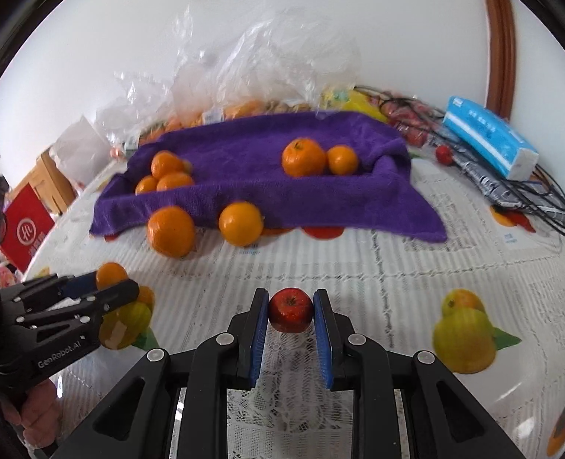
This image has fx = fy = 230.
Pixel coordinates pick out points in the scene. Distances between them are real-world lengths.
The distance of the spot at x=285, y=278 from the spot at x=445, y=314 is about 0.114 m.
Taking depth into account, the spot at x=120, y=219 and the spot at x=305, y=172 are 0.208 m apart.
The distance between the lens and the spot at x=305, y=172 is 0.212 m.
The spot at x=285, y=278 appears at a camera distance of 0.155 m.
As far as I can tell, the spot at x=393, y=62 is 0.358 m from the camera.
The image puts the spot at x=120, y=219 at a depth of 0.211 m.
